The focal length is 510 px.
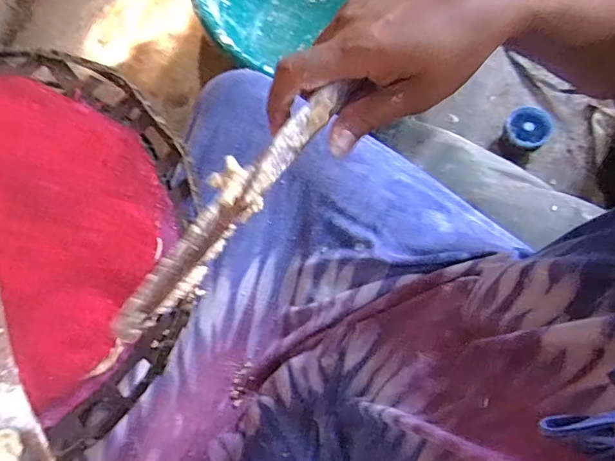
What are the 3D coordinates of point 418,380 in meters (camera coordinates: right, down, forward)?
(0.090, 0.123, 0.419)

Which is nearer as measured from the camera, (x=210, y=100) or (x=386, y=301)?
(x=386, y=301)

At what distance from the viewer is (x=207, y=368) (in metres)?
0.52

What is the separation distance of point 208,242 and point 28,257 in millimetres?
293

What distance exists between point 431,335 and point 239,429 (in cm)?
21.7

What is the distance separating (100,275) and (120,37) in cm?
57.0

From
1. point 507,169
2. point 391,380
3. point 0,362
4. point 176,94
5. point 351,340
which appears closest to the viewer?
point 0,362

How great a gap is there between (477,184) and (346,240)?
0.23 meters

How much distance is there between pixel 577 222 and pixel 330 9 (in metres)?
0.53

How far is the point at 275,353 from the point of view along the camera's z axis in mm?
525

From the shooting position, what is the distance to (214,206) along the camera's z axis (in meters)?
0.24

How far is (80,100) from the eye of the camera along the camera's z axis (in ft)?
1.66

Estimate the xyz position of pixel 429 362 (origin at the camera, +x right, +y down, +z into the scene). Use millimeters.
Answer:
(101, 108, 423)

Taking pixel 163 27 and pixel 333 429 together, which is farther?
pixel 163 27

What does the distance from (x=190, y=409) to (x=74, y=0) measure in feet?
2.40

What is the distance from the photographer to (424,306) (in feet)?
1.56

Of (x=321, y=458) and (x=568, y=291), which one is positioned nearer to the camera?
(x=568, y=291)

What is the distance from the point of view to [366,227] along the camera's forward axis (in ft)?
1.72

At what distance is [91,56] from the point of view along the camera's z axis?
852mm

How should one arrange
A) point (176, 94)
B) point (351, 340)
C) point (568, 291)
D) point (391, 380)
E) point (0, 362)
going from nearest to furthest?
point (0, 362), point (568, 291), point (391, 380), point (351, 340), point (176, 94)

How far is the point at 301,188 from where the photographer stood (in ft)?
1.78

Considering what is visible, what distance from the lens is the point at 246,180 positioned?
247 millimetres

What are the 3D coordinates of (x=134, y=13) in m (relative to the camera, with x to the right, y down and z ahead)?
(-0.290, -0.363, 0.862)
